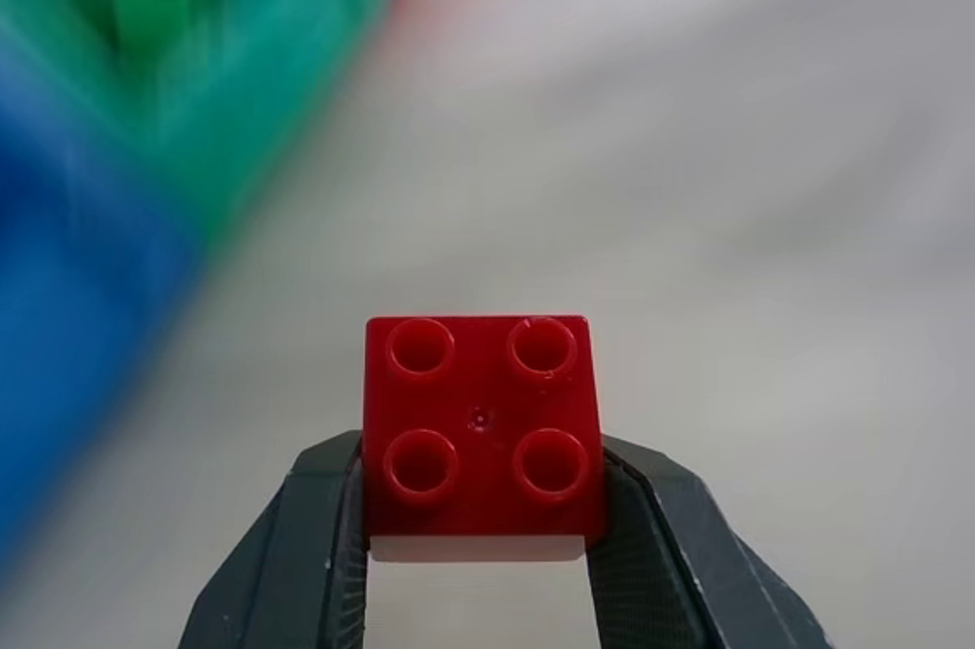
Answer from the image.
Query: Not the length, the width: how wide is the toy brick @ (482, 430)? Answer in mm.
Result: In reality, the toy brick @ (482, 430) is 32 mm wide.
